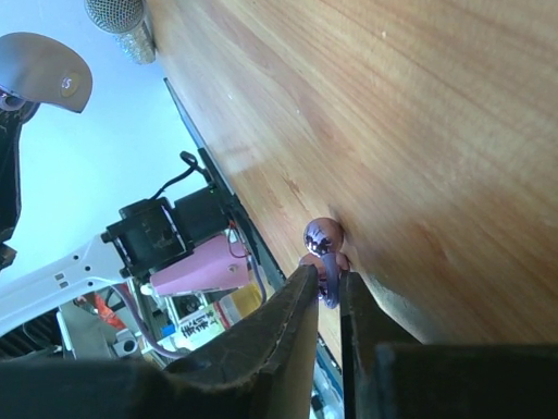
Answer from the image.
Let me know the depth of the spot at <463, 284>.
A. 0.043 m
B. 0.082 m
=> B
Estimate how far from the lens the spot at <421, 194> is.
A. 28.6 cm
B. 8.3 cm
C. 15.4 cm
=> B
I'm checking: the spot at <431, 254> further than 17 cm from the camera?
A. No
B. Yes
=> A
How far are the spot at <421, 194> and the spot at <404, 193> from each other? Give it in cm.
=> 0.7 cm
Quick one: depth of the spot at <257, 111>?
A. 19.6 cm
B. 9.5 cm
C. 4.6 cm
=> A
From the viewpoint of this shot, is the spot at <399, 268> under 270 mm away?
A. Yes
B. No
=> A
